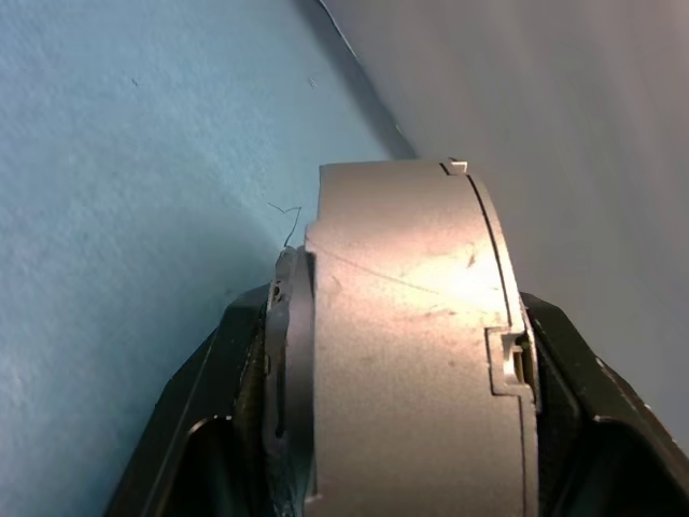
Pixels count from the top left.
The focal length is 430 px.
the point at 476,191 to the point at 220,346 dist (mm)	55
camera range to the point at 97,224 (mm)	95
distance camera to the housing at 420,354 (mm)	62
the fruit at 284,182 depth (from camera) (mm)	no fruit visible
